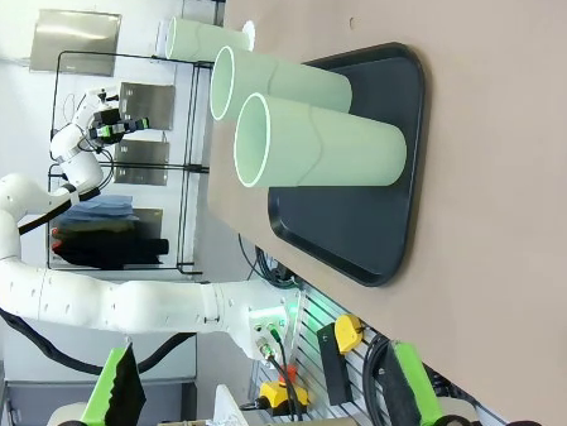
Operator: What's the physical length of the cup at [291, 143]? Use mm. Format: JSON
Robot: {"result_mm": 172}
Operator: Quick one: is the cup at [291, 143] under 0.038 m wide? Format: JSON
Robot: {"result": false}
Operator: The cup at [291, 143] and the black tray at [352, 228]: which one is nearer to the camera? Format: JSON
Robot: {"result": "cup"}
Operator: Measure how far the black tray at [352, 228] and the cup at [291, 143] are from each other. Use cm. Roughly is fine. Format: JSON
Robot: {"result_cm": 19}
